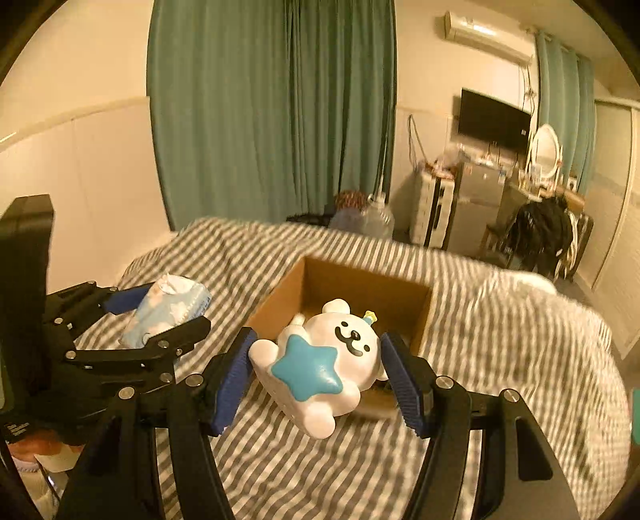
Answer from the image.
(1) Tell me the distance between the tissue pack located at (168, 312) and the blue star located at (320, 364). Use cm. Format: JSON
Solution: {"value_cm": 12.4}
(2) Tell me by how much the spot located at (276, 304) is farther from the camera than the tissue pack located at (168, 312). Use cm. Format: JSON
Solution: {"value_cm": 22.2}
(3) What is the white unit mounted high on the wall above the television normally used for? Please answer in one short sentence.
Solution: It is an air conditioner, normally used to cool the air in a room.
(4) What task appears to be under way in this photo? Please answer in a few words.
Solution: Moving a toy with a gripper
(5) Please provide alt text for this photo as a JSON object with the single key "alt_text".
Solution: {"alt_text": "A black gripper with blue pads near a white toy on a checked bed in a room with green curtains."}
